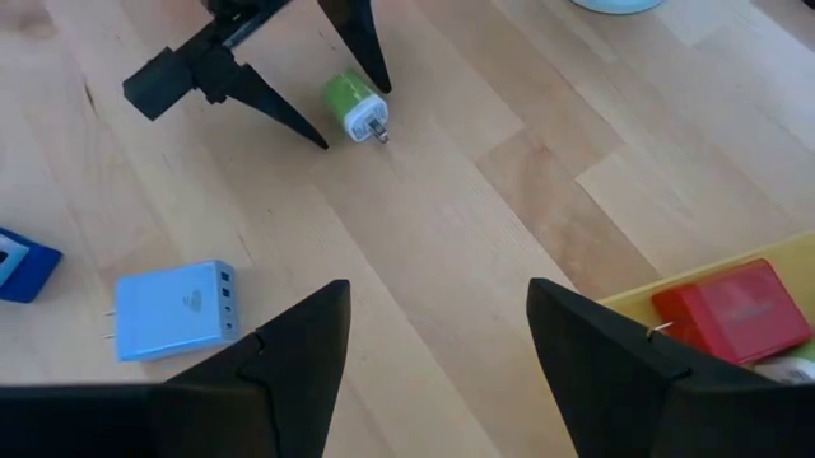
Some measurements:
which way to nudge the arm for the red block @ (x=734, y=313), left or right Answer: right
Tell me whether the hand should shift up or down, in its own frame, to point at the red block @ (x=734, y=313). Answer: down
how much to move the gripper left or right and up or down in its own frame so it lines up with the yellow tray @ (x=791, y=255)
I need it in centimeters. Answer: 22.5 centimeters to the right, 4.7 centimeters down
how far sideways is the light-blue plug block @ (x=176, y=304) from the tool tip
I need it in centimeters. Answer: 13.4 centimeters to the left
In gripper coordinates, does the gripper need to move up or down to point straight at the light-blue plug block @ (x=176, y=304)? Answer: down
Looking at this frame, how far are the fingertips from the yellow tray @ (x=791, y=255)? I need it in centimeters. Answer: 26.6 centimeters
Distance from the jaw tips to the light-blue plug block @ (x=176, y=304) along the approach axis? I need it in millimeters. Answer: 96 millimeters
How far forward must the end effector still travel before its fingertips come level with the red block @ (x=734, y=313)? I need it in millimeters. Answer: 88 millimeters
